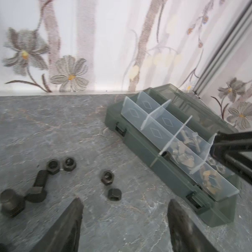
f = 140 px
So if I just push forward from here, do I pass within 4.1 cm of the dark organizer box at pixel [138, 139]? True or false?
false
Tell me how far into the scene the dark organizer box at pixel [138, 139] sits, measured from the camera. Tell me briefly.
Looks like 28.5 cm.
